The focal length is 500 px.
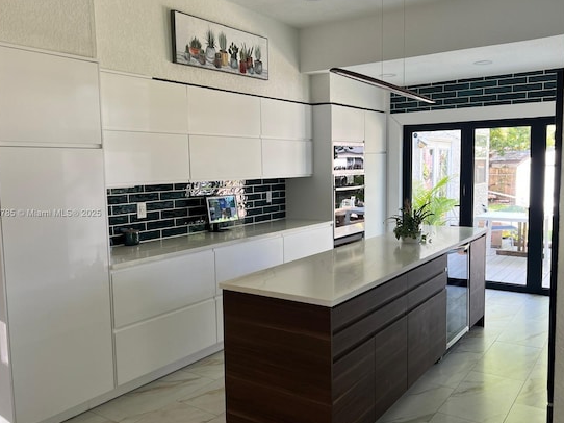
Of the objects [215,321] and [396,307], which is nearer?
[396,307]

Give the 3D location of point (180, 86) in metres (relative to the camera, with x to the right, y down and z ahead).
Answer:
(-0.79, -0.97, 3.97)

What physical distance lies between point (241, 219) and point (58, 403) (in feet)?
8.03

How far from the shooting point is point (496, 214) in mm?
5931

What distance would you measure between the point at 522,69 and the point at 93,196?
4540 mm

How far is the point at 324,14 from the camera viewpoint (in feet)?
15.3

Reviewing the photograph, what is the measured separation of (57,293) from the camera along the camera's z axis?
9.73ft

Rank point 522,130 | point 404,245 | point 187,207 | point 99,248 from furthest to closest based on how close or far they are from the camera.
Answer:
point 522,130, point 187,207, point 404,245, point 99,248

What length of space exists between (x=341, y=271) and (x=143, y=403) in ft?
5.23

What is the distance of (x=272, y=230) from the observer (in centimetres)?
464

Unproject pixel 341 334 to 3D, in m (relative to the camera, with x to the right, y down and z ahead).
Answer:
(0.29, 0.59, 2.41)

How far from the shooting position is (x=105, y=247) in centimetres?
321

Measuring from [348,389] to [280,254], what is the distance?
2196mm

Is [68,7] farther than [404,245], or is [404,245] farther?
[404,245]

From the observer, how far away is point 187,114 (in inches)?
159

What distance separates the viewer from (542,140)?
5.53m

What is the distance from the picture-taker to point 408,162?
6462mm

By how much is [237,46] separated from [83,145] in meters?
1.96

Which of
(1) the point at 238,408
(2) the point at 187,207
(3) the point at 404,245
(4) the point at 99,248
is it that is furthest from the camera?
(2) the point at 187,207

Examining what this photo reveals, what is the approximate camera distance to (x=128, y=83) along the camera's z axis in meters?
3.60

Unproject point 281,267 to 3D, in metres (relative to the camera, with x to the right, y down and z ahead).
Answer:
(0.00, 0.34, 3.06)

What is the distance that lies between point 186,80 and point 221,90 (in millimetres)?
357

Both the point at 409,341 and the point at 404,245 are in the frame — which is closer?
the point at 409,341
